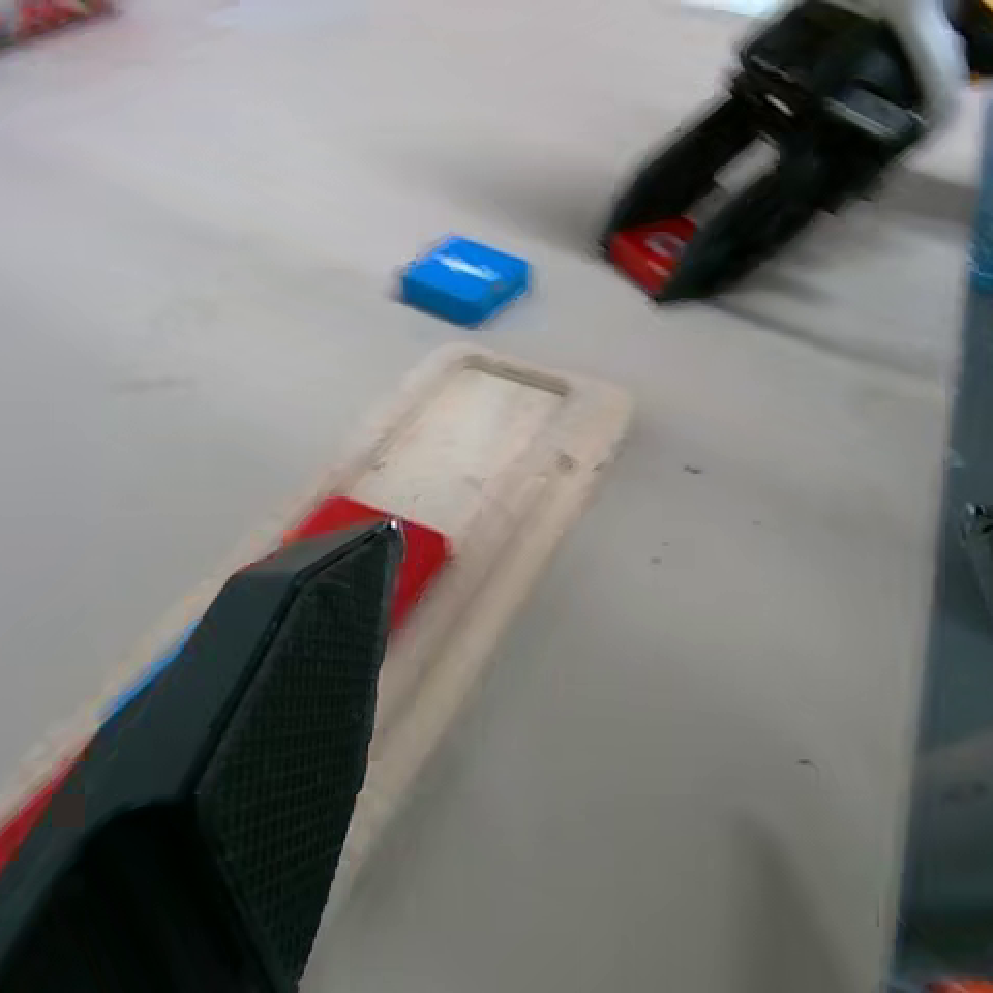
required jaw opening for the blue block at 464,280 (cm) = 3.2
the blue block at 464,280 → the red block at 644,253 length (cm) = 6.2
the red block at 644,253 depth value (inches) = 10.5
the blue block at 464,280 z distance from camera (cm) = 24.4
